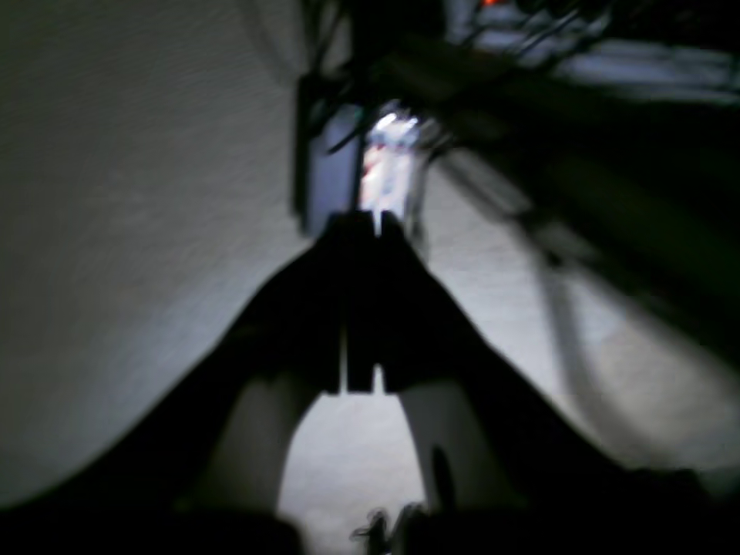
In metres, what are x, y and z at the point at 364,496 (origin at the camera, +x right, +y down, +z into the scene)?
(-0.014, 0.532, 1.008)

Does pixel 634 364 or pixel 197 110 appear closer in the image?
pixel 197 110

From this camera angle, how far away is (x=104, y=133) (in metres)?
0.55

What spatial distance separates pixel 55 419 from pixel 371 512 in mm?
738

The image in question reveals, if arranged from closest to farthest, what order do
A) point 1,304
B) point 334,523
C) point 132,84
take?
point 132,84 → point 1,304 → point 334,523

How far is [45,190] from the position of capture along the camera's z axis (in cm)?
57.3

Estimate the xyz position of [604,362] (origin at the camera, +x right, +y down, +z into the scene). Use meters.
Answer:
(0.534, 0.194, 0.958)

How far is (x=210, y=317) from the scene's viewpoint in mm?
733

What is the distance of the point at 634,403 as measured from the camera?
105.3 centimetres

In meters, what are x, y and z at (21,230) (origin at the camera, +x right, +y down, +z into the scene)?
(-0.510, -0.069, 0.599)

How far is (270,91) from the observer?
54.6cm

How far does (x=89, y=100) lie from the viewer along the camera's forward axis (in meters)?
0.52

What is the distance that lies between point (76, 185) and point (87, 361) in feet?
1.13

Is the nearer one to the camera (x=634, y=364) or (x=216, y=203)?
(x=216, y=203)

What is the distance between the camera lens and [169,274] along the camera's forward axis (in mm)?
673

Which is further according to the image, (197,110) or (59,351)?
(59,351)

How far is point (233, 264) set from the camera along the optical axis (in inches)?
26.82

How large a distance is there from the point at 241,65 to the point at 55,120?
0.827 ft

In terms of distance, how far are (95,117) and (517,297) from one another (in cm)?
71.8

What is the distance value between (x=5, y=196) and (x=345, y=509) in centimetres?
93.5

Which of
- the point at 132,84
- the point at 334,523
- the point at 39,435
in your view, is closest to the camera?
the point at 132,84

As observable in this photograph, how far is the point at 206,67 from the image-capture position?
52.2 centimetres

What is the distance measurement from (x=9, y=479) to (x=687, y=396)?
5.324ft
